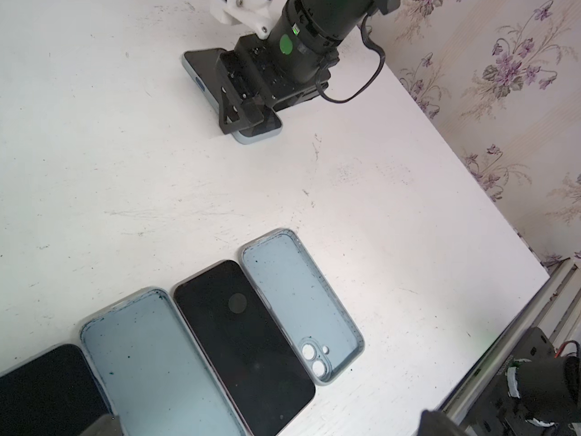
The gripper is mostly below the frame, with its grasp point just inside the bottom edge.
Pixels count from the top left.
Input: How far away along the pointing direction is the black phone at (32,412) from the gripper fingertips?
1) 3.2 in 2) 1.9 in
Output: 1)
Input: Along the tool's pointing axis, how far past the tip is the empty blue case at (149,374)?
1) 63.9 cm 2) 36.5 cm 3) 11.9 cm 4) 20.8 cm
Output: 3)
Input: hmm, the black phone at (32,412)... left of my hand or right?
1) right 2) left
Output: 2)
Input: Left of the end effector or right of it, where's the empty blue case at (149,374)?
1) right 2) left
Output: 2)
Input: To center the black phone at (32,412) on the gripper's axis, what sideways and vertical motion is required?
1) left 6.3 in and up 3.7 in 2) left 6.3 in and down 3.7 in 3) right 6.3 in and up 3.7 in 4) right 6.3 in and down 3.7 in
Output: 2)
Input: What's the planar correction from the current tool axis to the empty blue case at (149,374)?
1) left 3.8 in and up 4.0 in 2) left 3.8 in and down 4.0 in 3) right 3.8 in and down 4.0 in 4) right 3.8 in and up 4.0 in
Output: 2)
